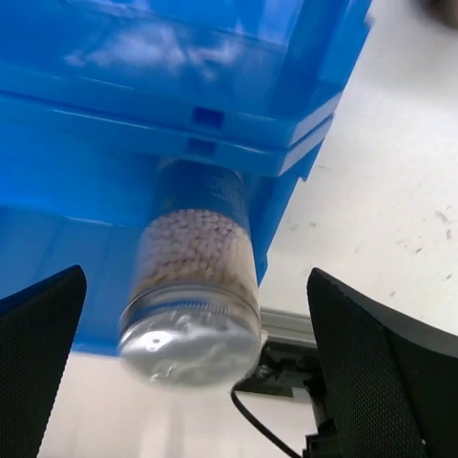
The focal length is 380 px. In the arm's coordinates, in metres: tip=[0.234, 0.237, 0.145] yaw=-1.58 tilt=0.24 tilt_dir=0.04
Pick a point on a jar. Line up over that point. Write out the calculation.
Jar: pixel (193, 305)
Spot straight below the gripper: (195, 276)
Gap right in the picture ≈ 0.000 m
Gap up in the picture ≈ 0.000 m
Picture right, in the arm's axes = (cos(yaw), sin(yaw)) = (cos(-1.58), sin(-1.58)) = (-0.009, -1.000)
Picture up, in the arm's axes = (-sin(yaw), cos(yaw)) = (1.000, -0.009)
Move = gap right × picture right + gap up × picture up = 0.000 × (-0.009, -1.000) + 0.000 × (1.000, -0.009) = (0.000, 0.000) m
New position = tip + move = (0.234, 0.237) + (0.000, 0.000) = (0.234, 0.237) m
Length of the move = √(0.000² + 0.000²) = 0.000 m
Lined up before the move (within 0.02 m)? 0.000 < 0.02, so yes
